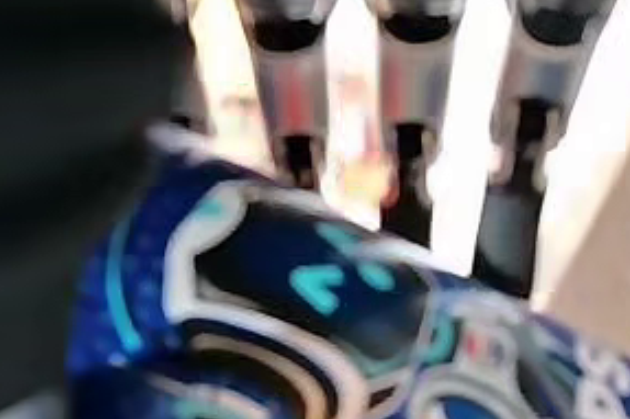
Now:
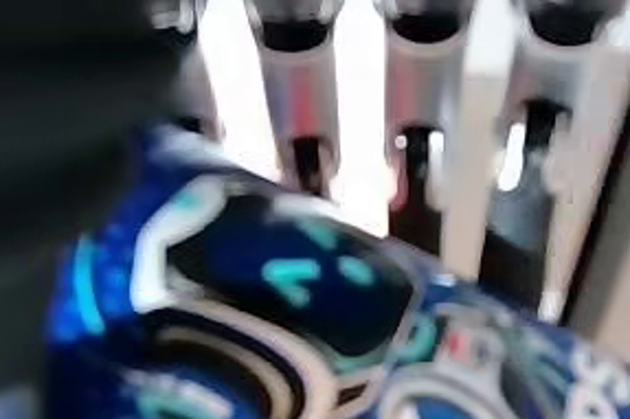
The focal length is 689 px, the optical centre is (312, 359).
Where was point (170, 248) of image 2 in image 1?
moved
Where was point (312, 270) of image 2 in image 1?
moved
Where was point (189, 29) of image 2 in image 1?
on the gripper
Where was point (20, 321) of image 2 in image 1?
on the gripper
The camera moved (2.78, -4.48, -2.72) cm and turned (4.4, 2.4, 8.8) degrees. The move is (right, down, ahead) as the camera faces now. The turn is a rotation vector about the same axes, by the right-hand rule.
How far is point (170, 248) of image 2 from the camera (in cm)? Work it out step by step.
In image 1: it moved, so can't triangulate
Depth ≈ 9.7 cm
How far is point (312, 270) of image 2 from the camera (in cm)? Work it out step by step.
In image 1: it moved, so can't triangulate
Depth ≈ 9.6 cm
